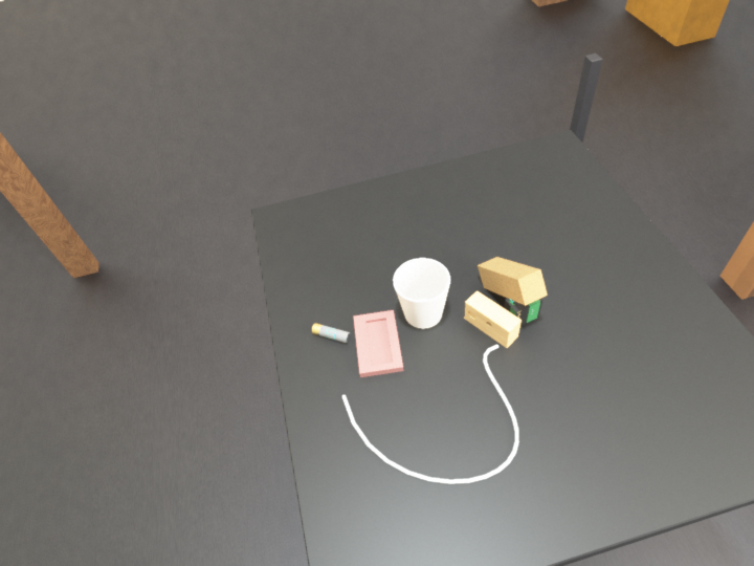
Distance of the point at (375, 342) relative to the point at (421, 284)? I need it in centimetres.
12.9
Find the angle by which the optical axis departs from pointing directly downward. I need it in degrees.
40
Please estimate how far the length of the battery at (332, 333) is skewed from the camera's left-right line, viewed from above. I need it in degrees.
21
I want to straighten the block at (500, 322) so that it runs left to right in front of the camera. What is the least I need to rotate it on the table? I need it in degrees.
46
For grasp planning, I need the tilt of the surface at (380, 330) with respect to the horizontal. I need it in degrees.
0
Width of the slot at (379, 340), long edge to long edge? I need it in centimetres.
3.5
